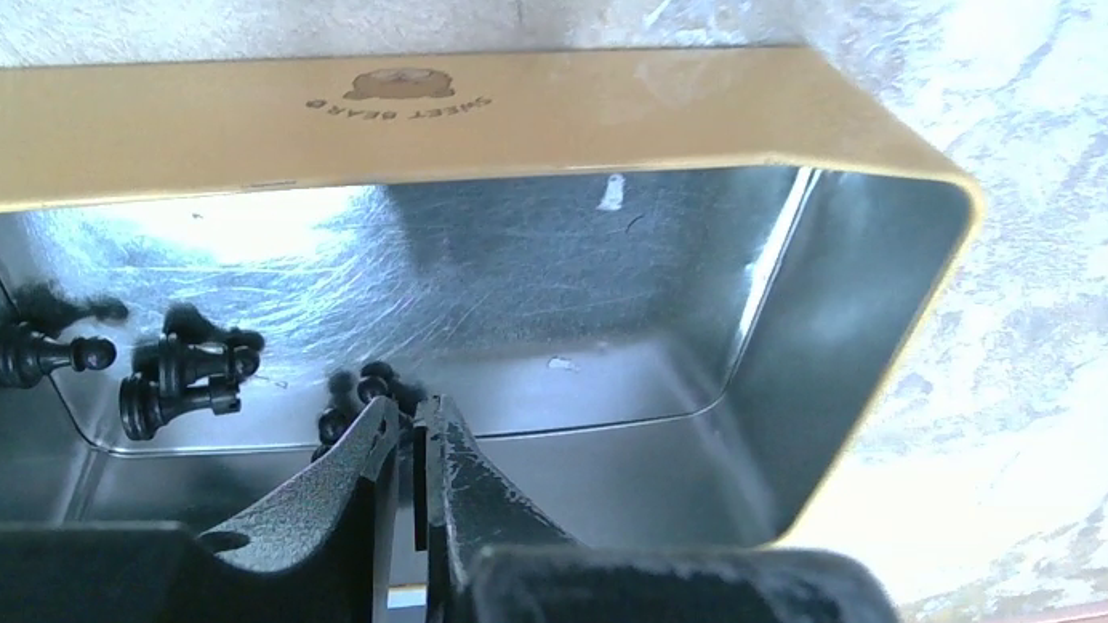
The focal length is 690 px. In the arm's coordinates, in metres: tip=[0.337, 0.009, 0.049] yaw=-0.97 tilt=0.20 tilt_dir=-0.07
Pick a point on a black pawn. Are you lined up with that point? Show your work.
Black pawn: pixel (31, 356)
Where the gripper would land: (405, 308)
Error right in the image ≈ -0.087 m
Error up in the image ≈ 0.002 m
Image right, in the arm's axes = (cos(yaw), sin(yaw)) = (cos(-0.97), sin(-0.97)) = (0.565, -0.825)
Image up, in the arm's axes = (-sin(yaw), cos(yaw)) = (0.825, 0.565)
Move = error right * image right + error up * image up = -0.087 * (0.565, -0.825) + 0.002 * (0.825, 0.565) = (-0.048, 0.073) m
Goal = tip + move = (0.337, 0.009) + (-0.048, 0.073) = (0.289, 0.082) m
Length of the move = sqrt((-0.048)^2 + 0.073^2) = 0.087 m
Lined up (within 0.02 m)? 0.087 >= 0.02, so no
